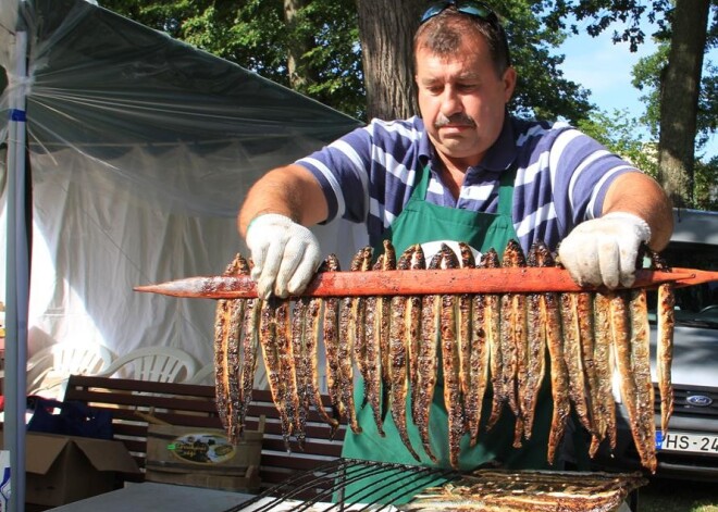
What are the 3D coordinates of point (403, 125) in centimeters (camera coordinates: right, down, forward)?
(13, -39, 229)

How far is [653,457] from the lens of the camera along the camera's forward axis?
5.17 feet

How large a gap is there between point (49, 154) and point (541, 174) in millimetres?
6294

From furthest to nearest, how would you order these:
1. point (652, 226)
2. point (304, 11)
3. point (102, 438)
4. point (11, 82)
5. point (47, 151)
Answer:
1. point (304, 11)
2. point (47, 151)
3. point (102, 438)
4. point (11, 82)
5. point (652, 226)

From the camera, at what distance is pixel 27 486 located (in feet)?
16.1

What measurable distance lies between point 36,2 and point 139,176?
9.24 feet

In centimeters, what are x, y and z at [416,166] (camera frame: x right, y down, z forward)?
(17, -26, 222)

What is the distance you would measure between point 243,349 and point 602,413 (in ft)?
2.68

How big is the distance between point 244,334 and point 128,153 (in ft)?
17.5

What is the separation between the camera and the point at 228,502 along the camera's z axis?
2.54 metres

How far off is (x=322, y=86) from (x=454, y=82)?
12.4 metres

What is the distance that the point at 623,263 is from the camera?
4.82 ft

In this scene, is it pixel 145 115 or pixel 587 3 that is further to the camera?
pixel 587 3

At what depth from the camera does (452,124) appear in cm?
207

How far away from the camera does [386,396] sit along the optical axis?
178 centimetres

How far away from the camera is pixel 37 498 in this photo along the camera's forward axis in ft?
16.1

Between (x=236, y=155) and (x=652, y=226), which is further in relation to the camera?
(x=236, y=155)

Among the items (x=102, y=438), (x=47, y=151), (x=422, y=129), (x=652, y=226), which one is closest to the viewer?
(x=652, y=226)

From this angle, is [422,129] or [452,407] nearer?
[452,407]

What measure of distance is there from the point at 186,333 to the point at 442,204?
21.4 ft

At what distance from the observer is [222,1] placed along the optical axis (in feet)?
51.2

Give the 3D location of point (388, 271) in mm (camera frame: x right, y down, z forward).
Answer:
(65, 33, 1672)

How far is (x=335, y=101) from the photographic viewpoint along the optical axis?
1509cm
